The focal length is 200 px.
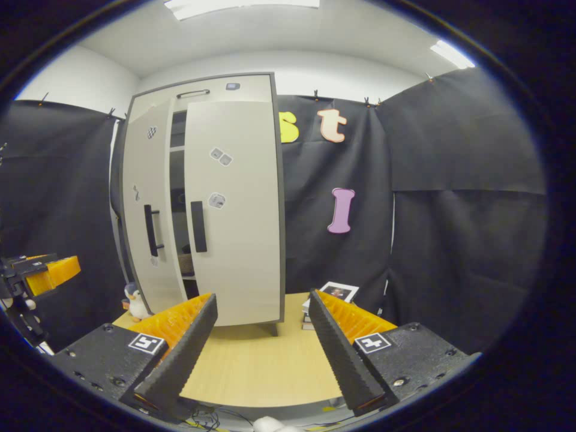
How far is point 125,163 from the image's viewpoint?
39.4 cm

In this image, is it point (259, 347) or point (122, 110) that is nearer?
point (259, 347)

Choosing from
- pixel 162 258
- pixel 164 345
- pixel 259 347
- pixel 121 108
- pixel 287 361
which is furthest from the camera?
pixel 121 108

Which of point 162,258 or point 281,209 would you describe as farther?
point 281,209

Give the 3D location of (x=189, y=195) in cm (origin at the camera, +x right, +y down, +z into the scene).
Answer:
(-23.6, -5.7, 41.5)

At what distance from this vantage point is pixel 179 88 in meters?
0.423

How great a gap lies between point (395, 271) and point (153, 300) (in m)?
1.296

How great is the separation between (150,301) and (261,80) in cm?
90.1

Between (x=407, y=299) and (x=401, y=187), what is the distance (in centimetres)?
76.8

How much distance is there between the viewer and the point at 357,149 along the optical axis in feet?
3.612

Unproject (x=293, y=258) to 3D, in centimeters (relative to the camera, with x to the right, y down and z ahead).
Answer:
(3.4, 27.7, 108.4)

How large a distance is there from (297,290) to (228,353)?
0.674m

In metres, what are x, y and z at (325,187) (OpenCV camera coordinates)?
(0.223, -0.188, 1.097)

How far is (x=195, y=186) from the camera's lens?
16.48 inches

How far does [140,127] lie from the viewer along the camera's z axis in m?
0.371

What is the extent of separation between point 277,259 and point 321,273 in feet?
2.251

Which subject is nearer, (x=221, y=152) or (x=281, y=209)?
(x=221, y=152)

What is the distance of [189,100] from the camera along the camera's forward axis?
1.443ft

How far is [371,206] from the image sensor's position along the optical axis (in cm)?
110.2

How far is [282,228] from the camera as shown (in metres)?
0.518

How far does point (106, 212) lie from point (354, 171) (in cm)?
145.3

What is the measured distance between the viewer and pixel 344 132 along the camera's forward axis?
110.7 centimetres

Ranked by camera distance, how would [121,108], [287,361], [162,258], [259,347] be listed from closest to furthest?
[162,258]
[287,361]
[259,347]
[121,108]
